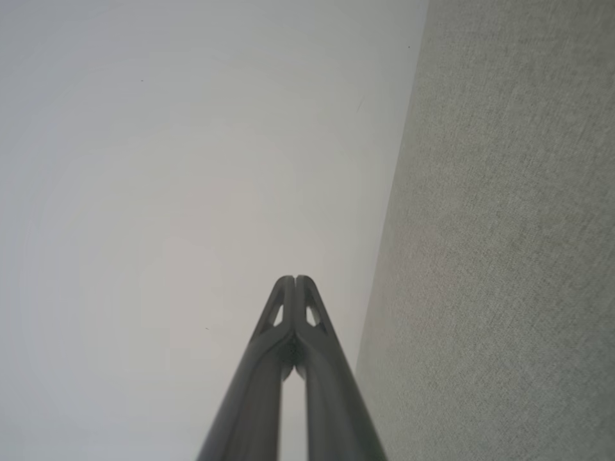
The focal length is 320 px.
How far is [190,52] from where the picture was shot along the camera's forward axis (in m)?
0.467

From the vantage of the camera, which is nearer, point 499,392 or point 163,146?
point 499,392

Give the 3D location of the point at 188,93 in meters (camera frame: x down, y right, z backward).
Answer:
(-0.218, -0.189, -0.491)

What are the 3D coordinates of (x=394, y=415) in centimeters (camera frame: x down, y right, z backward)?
(20.5, 9.5, -35.1)

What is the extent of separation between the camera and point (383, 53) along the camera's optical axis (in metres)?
0.493

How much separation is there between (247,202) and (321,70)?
0.256 metres

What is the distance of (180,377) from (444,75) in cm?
80.8

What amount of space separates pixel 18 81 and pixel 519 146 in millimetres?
639

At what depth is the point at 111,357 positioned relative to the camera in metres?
0.666

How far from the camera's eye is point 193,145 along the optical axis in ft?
1.730

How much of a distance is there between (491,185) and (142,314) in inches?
26.64

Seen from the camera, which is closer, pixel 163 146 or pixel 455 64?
pixel 455 64

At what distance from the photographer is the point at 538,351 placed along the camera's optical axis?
0.159 m

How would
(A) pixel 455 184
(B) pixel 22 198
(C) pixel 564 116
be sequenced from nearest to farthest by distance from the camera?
(C) pixel 564 116
(A) pixel 455 184
(B) pixel 22 198

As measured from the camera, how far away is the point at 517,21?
17.2 cm

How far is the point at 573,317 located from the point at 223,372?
0.756 meters

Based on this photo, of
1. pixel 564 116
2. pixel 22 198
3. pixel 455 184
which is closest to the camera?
pixel 564 116

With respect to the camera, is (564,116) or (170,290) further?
(170,290)

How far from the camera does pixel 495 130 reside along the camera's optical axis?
0.190 m

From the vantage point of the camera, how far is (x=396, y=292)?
349 millimetres

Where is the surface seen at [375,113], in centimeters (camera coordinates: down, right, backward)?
(-19.7, 11.4, -53.6)

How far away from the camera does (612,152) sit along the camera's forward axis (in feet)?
0.406

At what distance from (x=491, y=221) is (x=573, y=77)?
0.082 metres
